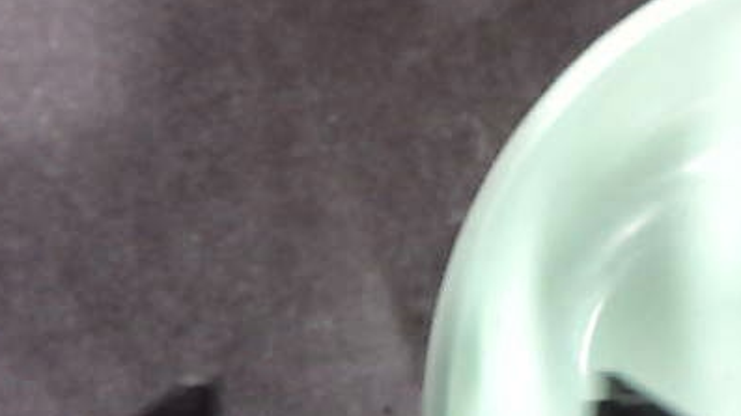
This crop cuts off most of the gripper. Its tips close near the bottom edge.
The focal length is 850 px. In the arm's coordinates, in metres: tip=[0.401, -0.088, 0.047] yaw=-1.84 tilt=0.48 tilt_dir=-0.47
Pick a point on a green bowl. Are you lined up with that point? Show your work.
Green bowl: pixel (734, 217)
Going straight down, the gripper lands at: (404, 403)
Offset right in the picture ≈ 0.071 m
Offset up in the picture ≈ 0.034 m
Picture right, in the arm's axes = (cos(yaw), sin(yaw)) = (cos(-1.84), sin(-1.84)) = (-0.266, -0.964)
Picture up, in the arm's axes = (-sin(yaw), cos(yaw)) = (0.964, -0.266)
Move = offset right × picture right + offset up × picture up = 0.071 × (-0.266, -0.964) + 0.034 × (0.964, -0.266) = (0.014, -0.077) m
Goal = tip + move = (0.401, -0.088) + (0.014, -0.077) = (0.415, -0.165) m
Length of the move = √(0.014² + (-0.077)²) = 0.078 m
Lined up (within 0.02 m)? 0.078 ≥ 0.02, so no
